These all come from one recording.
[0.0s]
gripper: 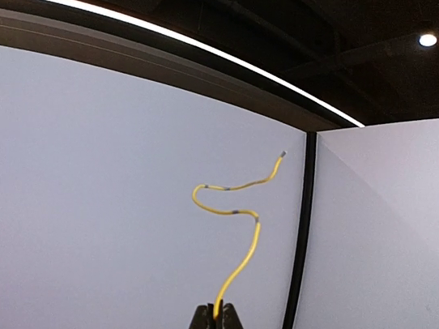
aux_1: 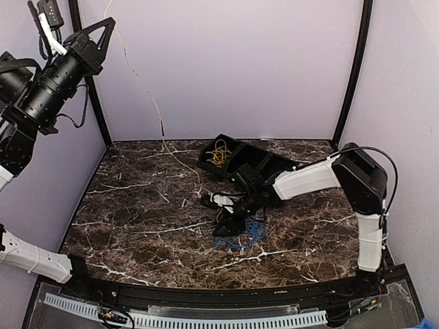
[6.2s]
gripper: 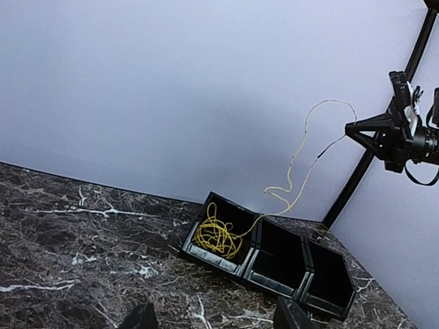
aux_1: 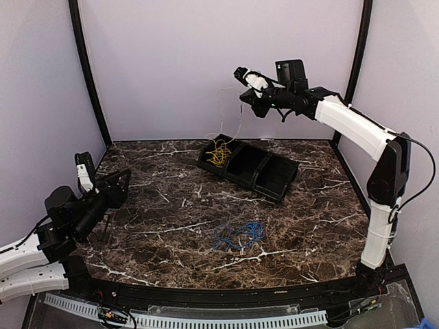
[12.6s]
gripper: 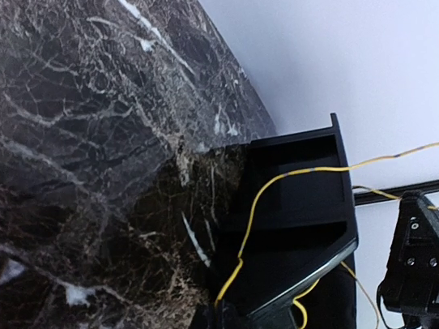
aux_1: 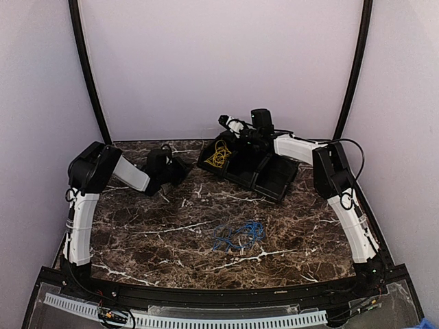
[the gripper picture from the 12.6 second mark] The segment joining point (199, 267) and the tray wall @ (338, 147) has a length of 12 cm.
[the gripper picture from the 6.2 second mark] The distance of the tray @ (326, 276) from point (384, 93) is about 65 cm.
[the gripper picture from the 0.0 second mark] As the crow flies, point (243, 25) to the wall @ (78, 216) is 290 cm.
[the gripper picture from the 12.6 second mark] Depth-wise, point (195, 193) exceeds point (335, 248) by 3 cm.
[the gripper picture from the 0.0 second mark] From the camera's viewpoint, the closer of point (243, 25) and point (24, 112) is point (24, 112).
